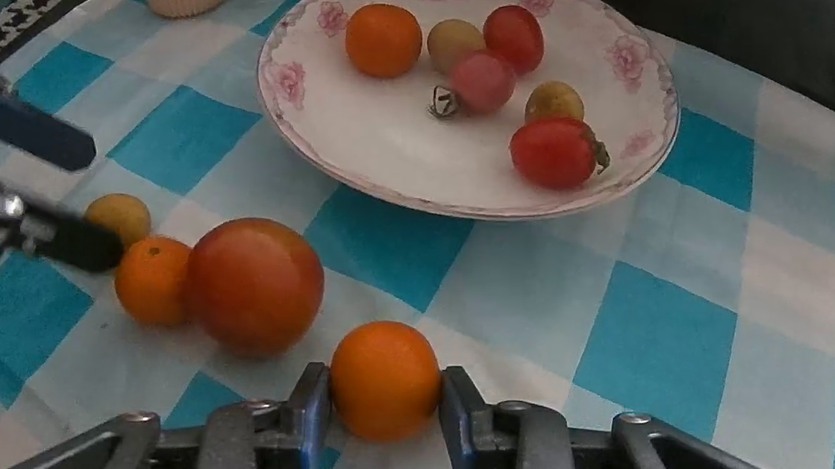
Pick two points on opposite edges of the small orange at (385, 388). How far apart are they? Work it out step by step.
True size: about 3.0 cm
Opposite edges: (383, 320), (388, 442)
Size in the image = sqrt((388 - 383)^2 + (442 - 320)^2) = 122 px
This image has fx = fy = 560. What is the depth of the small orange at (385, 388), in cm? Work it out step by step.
Depth = focal length * true size / size in the image = 560 * 3.0 / 122 = 13.8 cm
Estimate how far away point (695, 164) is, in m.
0.22
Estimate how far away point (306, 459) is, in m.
0.10
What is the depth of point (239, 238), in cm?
15.4
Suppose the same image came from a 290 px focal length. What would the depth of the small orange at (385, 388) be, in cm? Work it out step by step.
Depth = focal length * true size / size in the image = 290 * 3.0 / 122 = 7.1 cm
